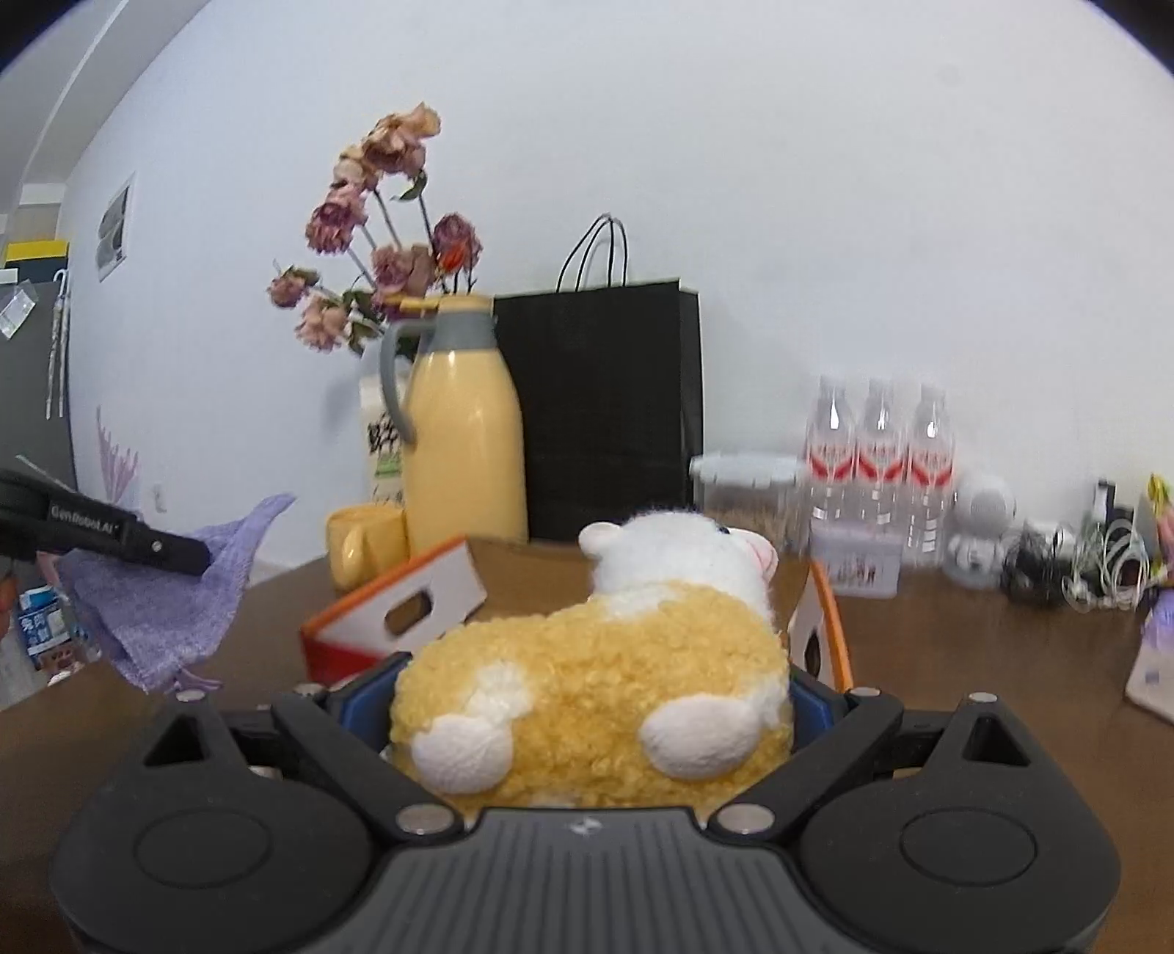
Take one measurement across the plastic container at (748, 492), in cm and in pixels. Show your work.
Physical size ≈ 11.7 cm
Edges: (695, 502), (801, 502)
Apparent size = 801 − 695 = 106 px
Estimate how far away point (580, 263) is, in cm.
68.8
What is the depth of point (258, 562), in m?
1.143
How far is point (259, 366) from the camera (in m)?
0.994
